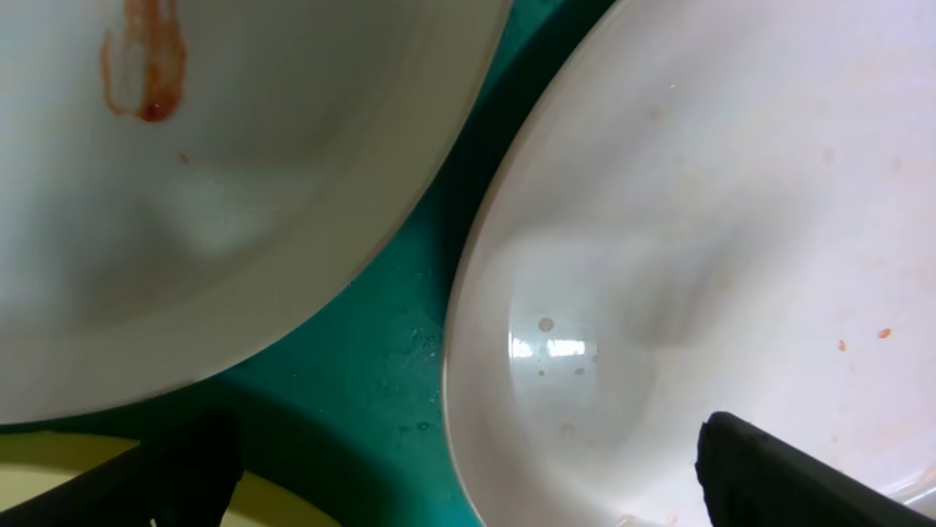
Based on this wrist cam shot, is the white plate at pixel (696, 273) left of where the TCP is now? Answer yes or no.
no
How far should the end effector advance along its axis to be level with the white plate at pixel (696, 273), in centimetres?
around 2.5 cm
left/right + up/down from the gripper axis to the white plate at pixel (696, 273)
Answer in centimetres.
right: 5.2 cm, up: 2.4 cm
